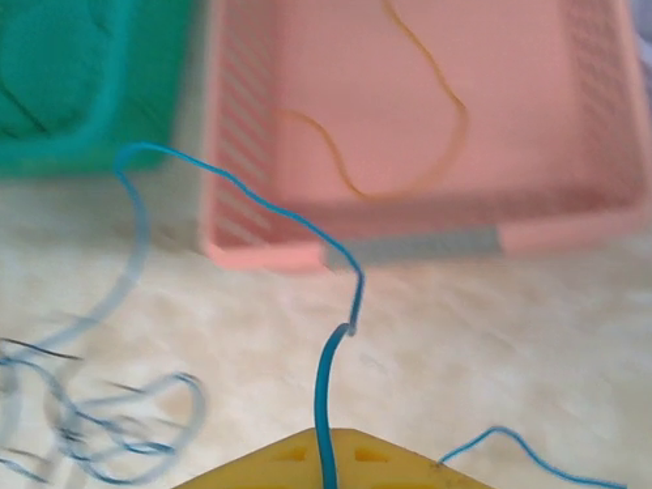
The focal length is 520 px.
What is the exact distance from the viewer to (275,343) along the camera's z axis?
32.5 cm

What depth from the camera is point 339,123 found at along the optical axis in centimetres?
35.0

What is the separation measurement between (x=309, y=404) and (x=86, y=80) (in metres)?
0.322

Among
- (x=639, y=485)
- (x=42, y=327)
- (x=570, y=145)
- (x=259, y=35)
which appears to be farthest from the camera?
(x=42, y=327)

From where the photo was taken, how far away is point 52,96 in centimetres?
43.5

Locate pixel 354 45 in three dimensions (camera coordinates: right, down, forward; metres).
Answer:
(0.020, -0.140, 0.364)

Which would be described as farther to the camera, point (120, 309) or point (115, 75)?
point (120, 309)

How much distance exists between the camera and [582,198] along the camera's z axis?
0.957 ft

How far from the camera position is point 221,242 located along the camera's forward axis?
269 mm

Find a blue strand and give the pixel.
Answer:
(323, 386)

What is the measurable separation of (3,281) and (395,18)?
0.357 meters

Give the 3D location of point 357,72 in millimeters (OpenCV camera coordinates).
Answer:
(22, -118, 357)

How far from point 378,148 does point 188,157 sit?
137 mm

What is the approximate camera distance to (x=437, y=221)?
1.027 ft

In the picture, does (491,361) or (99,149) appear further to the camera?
(99,149)

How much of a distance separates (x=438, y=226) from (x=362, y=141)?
0.078 meters

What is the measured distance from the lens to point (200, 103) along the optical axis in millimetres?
393

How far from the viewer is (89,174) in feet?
1.317
